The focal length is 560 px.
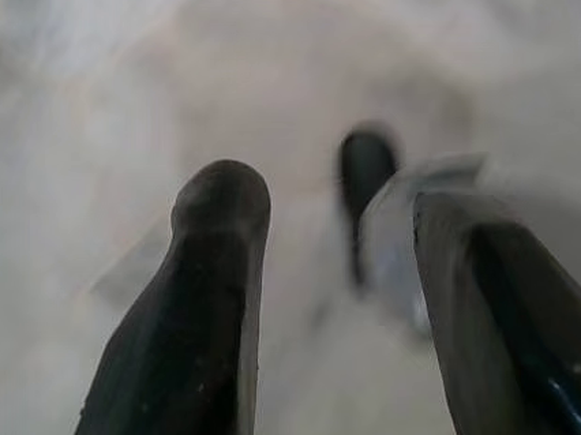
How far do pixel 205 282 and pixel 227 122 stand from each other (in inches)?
21.82

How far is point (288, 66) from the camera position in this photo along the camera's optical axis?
1.941ft

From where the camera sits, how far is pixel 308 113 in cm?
60.0

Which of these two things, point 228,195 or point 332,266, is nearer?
point 228,195

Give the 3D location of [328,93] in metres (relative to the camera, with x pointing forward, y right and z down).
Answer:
(0.595, 0.040, -0.136)

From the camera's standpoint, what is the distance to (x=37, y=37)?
0.599 metres

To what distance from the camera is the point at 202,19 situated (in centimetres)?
58.7

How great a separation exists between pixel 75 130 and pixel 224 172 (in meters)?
0.573

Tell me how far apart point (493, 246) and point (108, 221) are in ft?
1.986

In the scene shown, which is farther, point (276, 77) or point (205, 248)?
point (276, 77)

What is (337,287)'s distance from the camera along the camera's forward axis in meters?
0.634

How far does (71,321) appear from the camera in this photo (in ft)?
2.156

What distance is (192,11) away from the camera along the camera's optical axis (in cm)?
58.5

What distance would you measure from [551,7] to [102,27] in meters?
0.487

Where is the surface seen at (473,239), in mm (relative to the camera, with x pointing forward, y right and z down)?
(76, 25, 3)

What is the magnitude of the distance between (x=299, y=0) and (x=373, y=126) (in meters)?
0.157

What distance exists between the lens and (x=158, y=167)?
0.618 meters

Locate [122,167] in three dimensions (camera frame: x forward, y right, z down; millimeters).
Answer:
(620, -189, -57)

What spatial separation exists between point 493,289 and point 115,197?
23.68 inches

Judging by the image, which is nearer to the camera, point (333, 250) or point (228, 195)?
point (228, 195)

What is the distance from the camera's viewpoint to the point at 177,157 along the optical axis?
2.018 ft
